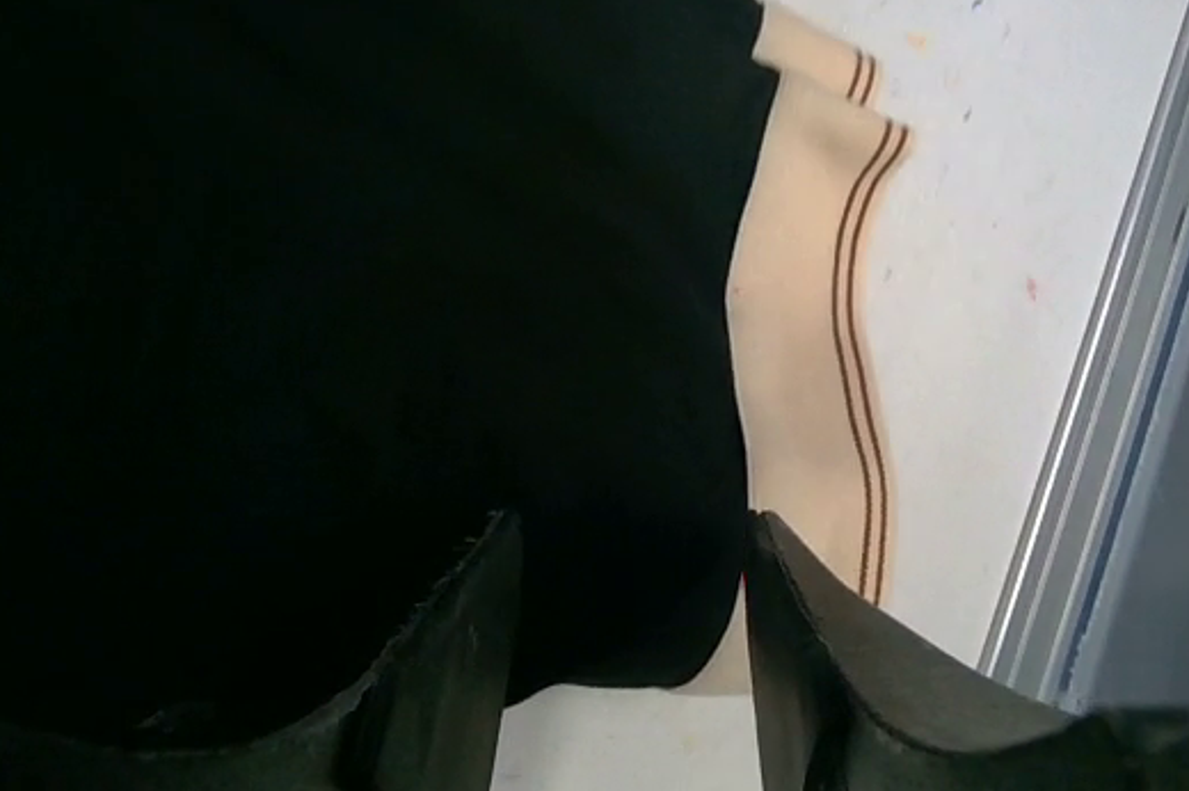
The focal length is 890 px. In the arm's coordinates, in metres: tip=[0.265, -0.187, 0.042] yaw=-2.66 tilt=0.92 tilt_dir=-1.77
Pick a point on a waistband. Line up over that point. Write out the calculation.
Waistband: pixel (819, 348)
Spot straight below the gripper: (544, 486)
Gap right in the image: about 0.083 m
Gap up in the image: about 0.019 m
Image right, in the arm's axes = (cos(yaw), sin(yaw)) = (cos(-2.66), sin(-2.66)) = (-0.886, -0.463)
Image up, in the arm's axes = (-sin(yaw), cos(yaw)) = (0.463, -0.886)
Move = gap right * image right + gap up * image up = 0.083 * (-0.886, -0.463) + 0.019 * (0.463, -0.886) = (-0.065, -0.055) m
Target = tip + move = (0.265, -0.187) + (-0.065, -0.055) = (0.200, -0.242) m
Length of the move = sqrt((-0.065)^2 + (-0.055)^2) = 0.085 m
Lined up before the move (within 0.02 m)? 0.085 >= 0.02, so no
